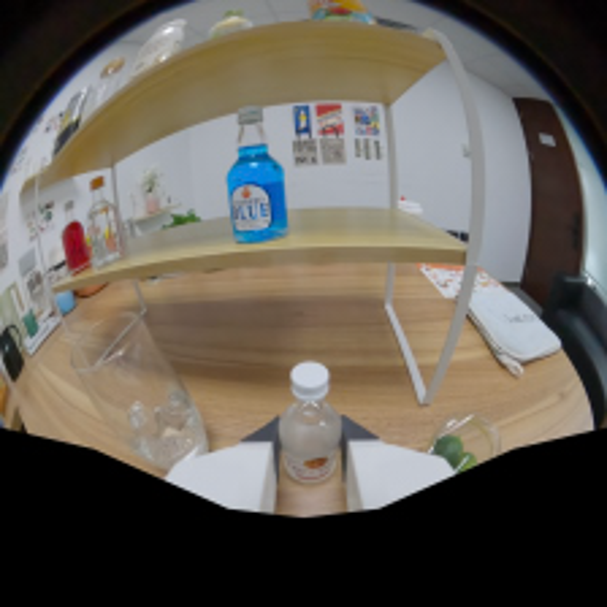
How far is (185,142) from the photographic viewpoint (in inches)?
58.57

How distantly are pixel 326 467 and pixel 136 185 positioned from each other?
167.0cm

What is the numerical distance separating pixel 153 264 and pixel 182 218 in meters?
1.354

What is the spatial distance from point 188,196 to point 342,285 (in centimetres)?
190.0

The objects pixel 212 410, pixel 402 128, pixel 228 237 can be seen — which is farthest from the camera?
pixel 402 128

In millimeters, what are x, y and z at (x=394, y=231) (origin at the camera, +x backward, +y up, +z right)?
(-161, 55, 67)

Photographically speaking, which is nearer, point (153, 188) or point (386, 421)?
point (386, 421)

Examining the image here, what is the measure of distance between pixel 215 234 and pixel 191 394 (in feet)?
0.583

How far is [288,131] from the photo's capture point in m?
1.500

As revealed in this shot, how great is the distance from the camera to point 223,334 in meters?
0.337

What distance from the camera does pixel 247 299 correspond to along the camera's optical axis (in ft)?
1.406

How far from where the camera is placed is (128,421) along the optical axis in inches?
3.80

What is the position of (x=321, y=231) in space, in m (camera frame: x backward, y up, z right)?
(-0.168, 0.054, 0.013)

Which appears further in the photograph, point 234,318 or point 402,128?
point 402,128

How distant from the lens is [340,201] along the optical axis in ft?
5.830

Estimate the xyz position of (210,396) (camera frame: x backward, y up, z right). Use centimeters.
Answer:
(-23.3, -10.1, -10.3)

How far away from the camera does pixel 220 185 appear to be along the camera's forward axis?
1759mm

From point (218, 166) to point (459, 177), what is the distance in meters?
2.114

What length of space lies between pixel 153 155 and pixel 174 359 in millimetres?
1659

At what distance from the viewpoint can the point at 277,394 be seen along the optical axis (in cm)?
23.6

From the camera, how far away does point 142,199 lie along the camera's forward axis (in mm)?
1150

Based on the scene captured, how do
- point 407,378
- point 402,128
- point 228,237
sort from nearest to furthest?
point 228,237 < point 407,378 < point 402,128
